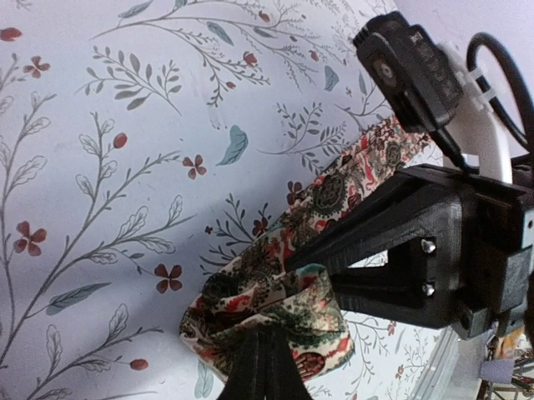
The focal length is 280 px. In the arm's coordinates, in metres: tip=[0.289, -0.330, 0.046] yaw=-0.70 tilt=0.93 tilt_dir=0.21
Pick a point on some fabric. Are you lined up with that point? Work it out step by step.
Fabric: at (314, 314)
Spot straight below the gripper: (209, 321)
Gap right in the image ≈ 0.011 m
Gap up in the image ≈ 0.009 m
Image right, in the arm's axes = (cos(yaw), sin(yaw)) = (cos(-0.70), sin(-0.70)) = (0.765, -0.644)
Image up, in the arm's axes = (-sin(yaw), cos(yaw)) = (0.644, 0.765)
Move = gap right · image right + gap up · image up = 0.011 · (0.765, -0.644) + 0.009 · (0.644, 0.765) = (0.014, 0.000) m
New position = tip + move = (0.289, -0.330) + (0.014, 0.000) = (0.303, -0.330) m
Length of the move = √(0.014² + 0.000²) = 0.014 m
Lined up (within 0.02 m)? 0.014 < 0.02, so yes
